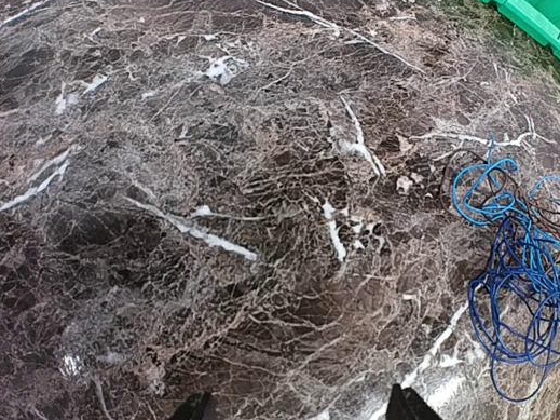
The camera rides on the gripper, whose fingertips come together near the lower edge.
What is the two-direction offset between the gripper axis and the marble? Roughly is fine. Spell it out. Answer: left fifty-nine millimetres, up thirty-five millimetres
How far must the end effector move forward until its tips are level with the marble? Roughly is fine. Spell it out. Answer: one hundred sixty-eight millimetres
